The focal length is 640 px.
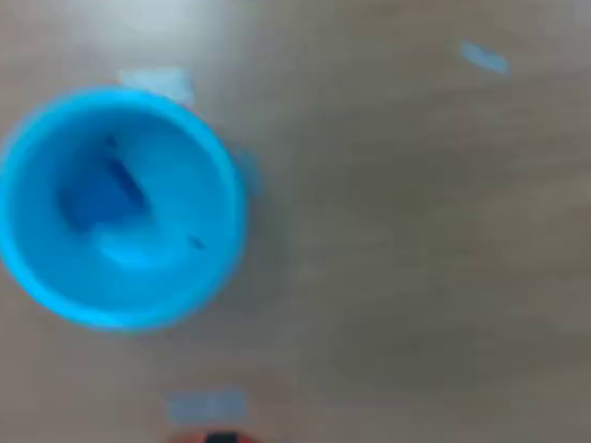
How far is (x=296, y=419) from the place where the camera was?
1.171ft

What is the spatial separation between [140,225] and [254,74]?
0.10 m

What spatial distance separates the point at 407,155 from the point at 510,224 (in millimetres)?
64

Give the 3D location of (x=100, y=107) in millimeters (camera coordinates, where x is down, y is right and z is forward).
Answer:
(-44, -75, 251)

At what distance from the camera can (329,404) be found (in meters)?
0.35

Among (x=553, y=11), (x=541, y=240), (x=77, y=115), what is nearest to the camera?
(x=77, y=115)

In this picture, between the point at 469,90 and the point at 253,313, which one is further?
the point at 253,313

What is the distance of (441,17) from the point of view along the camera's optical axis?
0.31 meters

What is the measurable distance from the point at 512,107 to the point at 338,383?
17.0 centimetres

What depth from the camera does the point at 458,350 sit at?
0.35 meters

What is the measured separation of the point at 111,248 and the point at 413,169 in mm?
159

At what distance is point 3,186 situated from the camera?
25.5 cm

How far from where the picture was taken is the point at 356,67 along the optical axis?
0.32 metres

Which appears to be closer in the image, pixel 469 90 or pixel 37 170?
pixel 37 170

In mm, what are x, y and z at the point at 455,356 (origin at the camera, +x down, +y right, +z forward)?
(73, 86, 349)

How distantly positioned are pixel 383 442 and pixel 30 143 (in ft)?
0.79

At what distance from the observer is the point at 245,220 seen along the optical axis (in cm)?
33.4

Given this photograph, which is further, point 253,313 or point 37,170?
point 253,313

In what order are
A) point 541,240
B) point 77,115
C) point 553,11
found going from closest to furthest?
1. point 77,115
2. point 553,11
3. point 541,240

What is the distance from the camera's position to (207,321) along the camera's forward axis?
345mm

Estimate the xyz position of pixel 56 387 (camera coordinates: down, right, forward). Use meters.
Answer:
(0.090, -0.130, 0.353)

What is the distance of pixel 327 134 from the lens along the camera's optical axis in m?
0.33

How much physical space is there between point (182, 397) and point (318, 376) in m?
0.07
